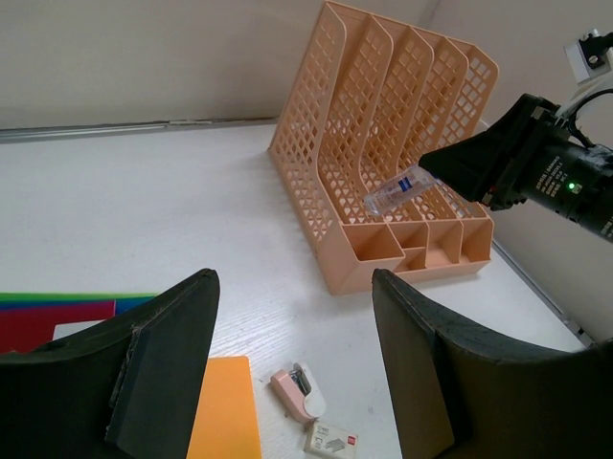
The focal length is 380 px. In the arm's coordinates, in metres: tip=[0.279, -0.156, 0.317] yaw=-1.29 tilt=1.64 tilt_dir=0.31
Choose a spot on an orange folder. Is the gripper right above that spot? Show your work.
Orange folder: pixel (224, 434)
Going straight down, the gripper lands at: (195, 456)
Error right in the picture ≈ 0.019 m
Error up in the picture ≈ 0.013 m
Picture right, in the arm's axes = (cos(yaw), sin(yaw)) = (cos(-1.29), sin(-1.29)) = (0.277, -0.961)
Picture up, in the arm's axes = (-sin(yaw), cos(yaw)) = (0.961, 0.277)
Move = error right · picture right + error up · picture up = 0.019 · (0.277, -0.961) + 0.013 · (0.961, 0.277) = (0.018, -0.015) m
New position = tip + move = (0.279, -0.156) + (0.018, -0.015) = (0.297, -0.171) m
Distance to move = √(0.018² + (-0.015)²) = 0.023 m
Lined up (within 0.02 m)? 0.023 ≥ 0.02, so no
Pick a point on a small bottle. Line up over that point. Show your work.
Small bottle: pixel (414, 181)
Going straight down, the gripper lands at: (195, 456)
Error right in the picture ≈ 0.156 m
Error up in the picture ≈ 0.227 m
Picture right, in the arm's axes = (cos(yaw), sin(yaw)) = (cos(-1.29), sin(-1.29)) = (0.277, -0.961)
Picture up, in the arm's axes = (-sin(yaw), cos(yaw)) = (0.961, 0.277)
Move = error right · picture right + error up · picture up = 0.156 · (0.277, -0.961) + 0.227 · (0.961, 0.277) = (0.261, -0.087) m
New position = tip + move = (0.279, -0.156) + (0.261, -0.087) = (0.540, -0.243) m
Distance to move = √(0.261² + (-0.087)²) = 0.275 m
Lined up before the move (within 0.02 m)? 0.275 ≥ 0.02, so no
